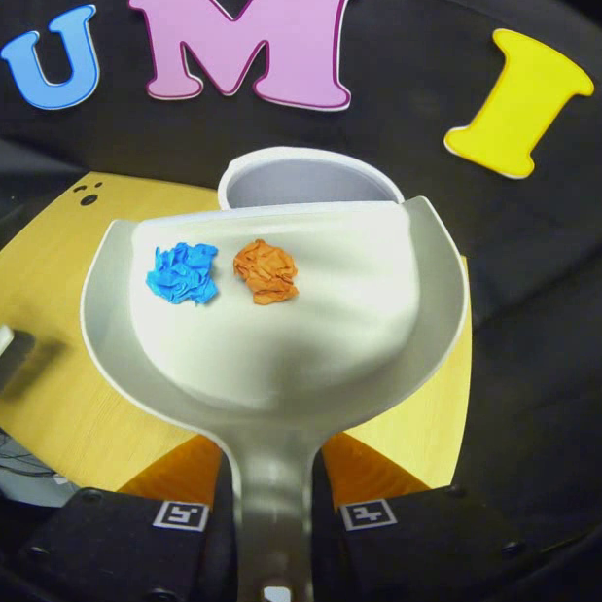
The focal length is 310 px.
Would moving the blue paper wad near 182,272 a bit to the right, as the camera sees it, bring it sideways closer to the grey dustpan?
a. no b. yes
b
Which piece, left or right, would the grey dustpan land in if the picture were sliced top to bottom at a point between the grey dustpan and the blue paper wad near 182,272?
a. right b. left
a
